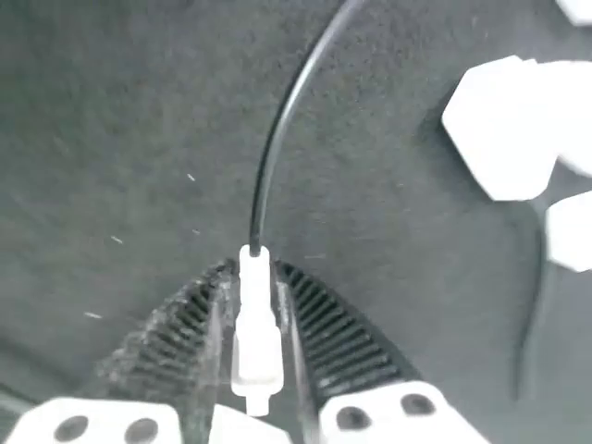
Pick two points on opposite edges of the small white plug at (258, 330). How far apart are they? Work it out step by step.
True size ~ 1.3 cm
Edges: (235, 330), (279, 330)
Apparent size = 279 - 235 = 44 px
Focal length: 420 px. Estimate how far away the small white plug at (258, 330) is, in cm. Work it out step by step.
Depth = focal length * true size / apparent size = 420 * 1.3 / 44 = 12.4 cm
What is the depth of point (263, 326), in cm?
12.0
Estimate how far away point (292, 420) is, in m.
0.186
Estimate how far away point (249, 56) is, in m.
0.138
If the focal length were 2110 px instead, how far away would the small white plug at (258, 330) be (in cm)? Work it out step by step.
Depth = focal length * true size / apparent size = 2110 * 1.3 / 44 = 62.3 cm
